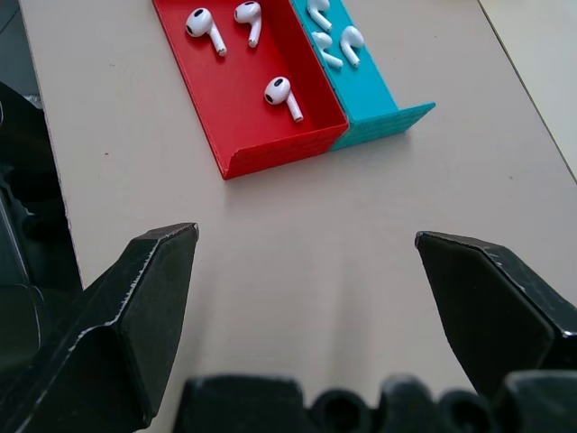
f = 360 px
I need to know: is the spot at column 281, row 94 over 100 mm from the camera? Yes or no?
yes
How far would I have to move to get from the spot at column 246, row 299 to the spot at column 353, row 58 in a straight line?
188 mm
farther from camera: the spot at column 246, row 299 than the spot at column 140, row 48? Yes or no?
no
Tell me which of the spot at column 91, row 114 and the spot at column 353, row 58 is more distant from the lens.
the spot at column 353, row 58
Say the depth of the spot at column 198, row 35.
222 mm
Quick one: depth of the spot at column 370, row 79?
264 mm
